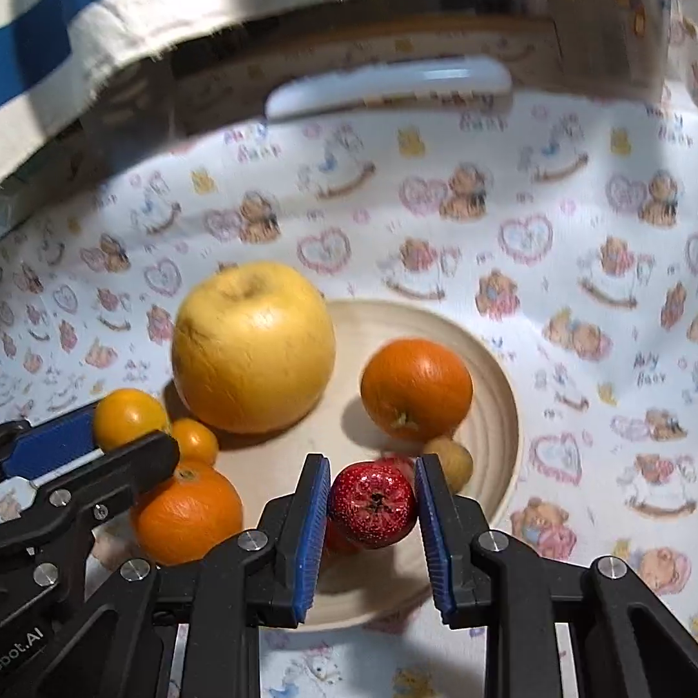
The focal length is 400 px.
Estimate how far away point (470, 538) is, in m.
0.083
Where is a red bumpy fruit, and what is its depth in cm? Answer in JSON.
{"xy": [372, 504], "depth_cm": 11.2}
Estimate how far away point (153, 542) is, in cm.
12.3
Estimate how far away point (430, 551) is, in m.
0.088
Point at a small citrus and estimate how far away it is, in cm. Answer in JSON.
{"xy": [195, 441], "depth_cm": 18.1}
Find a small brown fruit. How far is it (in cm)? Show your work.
Location: (453, 459)
Endpoints: (435, 438), (468, 483)
Apparent size = sqrt((468 - 435)^2 + (483 - 438)^2) = 56 px
True size: about 2.3 cm
Depth = focal length * true size / apparent size = 400 * 2.3 / 56 = 16.4 cm
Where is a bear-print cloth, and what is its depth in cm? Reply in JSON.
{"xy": [630, 329], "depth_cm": 21.6}
